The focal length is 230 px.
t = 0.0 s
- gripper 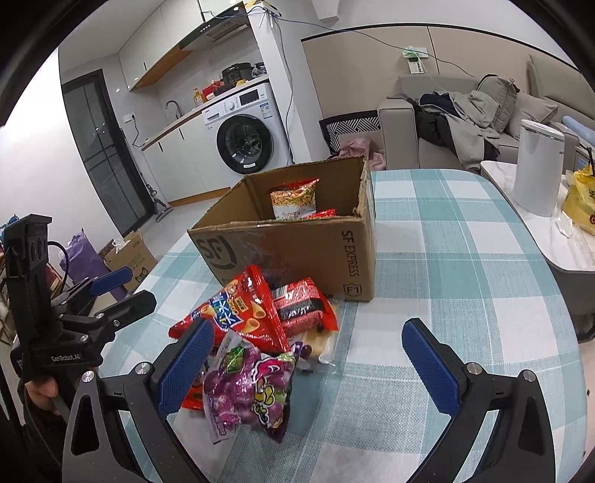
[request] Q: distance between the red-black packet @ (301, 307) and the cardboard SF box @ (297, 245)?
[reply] Around 5.8 centimetres.
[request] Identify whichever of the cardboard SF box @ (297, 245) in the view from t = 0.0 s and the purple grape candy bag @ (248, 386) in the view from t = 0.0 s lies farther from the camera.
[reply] The cardboard SF box.
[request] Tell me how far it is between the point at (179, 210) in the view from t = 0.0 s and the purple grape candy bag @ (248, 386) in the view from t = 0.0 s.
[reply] Around 296.2 centimetres.
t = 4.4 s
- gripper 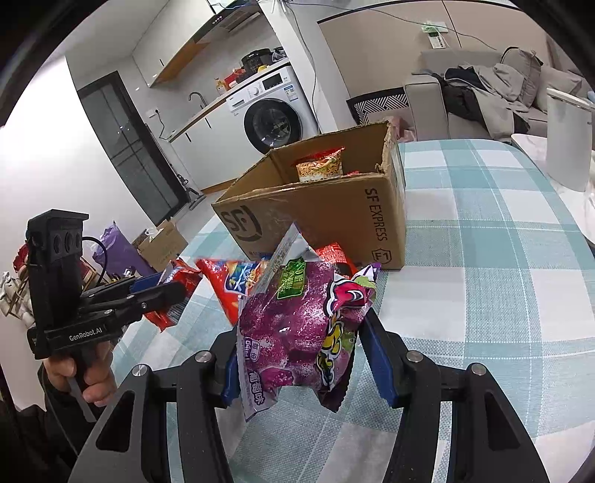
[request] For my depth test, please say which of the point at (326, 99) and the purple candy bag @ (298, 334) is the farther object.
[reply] The point at (326, 99).
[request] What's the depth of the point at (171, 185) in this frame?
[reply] Around 257.4 centimetres.
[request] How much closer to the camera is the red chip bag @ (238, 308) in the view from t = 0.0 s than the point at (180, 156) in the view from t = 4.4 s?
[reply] 232.3 centimetres.
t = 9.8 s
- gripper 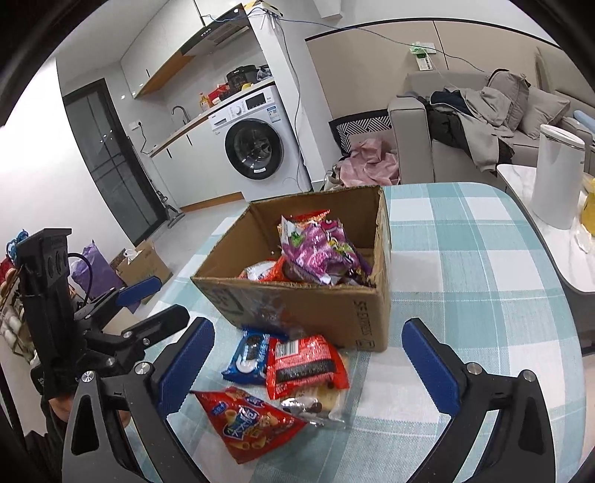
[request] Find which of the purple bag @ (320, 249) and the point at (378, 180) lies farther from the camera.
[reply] The point at (378, 180).
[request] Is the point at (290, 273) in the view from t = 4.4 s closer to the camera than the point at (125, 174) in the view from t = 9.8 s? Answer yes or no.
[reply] Yes.
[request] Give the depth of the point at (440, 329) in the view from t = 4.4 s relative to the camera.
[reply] Around 16.2 centimetres.
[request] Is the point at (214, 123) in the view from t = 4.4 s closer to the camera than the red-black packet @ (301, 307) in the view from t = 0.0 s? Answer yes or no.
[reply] No.
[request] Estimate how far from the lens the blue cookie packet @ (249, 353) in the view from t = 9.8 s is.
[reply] Around 23.7 centimetres.
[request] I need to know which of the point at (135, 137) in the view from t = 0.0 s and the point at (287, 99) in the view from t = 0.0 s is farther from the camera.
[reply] The point at (135, 137) in the view from t = 0.0 s.
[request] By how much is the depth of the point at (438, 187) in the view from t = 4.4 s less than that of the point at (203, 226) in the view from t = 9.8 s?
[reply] 186.1 centimetres.
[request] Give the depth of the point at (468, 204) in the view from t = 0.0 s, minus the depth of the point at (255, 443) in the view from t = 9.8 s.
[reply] 17.5 centimetres.
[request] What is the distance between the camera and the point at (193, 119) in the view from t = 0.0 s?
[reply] Around 174.4 centimetres.
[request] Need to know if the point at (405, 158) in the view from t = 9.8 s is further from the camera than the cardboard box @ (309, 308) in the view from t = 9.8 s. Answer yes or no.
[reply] Yes.
